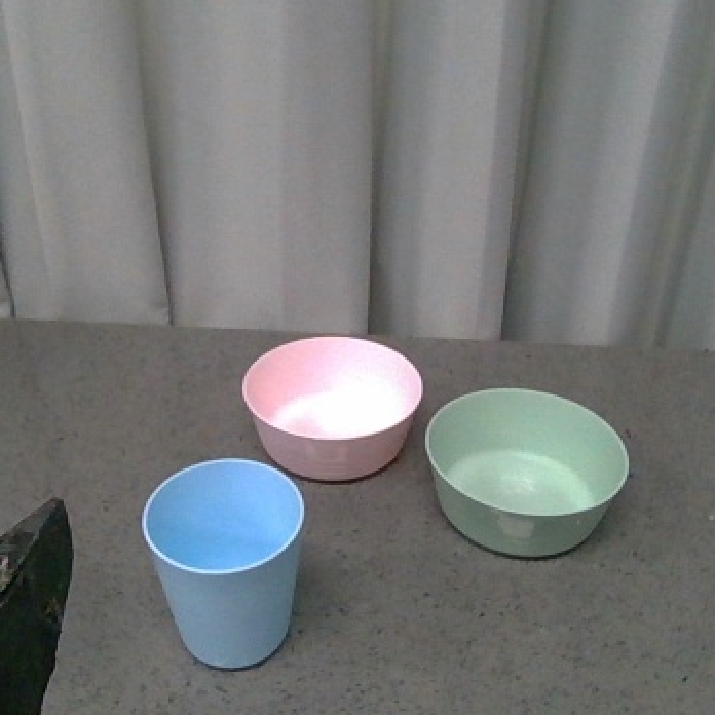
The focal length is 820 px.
**Question:** Is the blue cup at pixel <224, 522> narrow enough to go between the gripper's fingers at their full opening of 11 cm? Write 1 for yes and 0 for no.
**Answer:** 1

**Question:** Is the pale green bowl at pixel <531, 467> narrow enough to fit between the fingers when they open to 5.1 cm? Write 1 for yes and 0 for no.
**Answer:** 0

**Question:** Which direction in the image, down or up, should the blue cup be moved toward the pink bowl at pixel <329, 399>?
**Answer:** Up

**Question:** Which way along the image's horizontal axis does the pale green bowl at pixel <531, 467> need to go to meet the pink bowl at pixel <329, 399>? Reply with left or right.
**Answer:** Left

**Question:** Imagine someone sliding the pale green bowl at pixel <531, 467> over to the blue cup. Right or left, in the image?
**Answer:** Left

**Question:** Hey, quick question: would the pink bowl at pixel <329, 399> be narrow enough for the gripper if the fingers open to 20 cm? Write 1 for yes and 0 for no.
**Answer:** 1

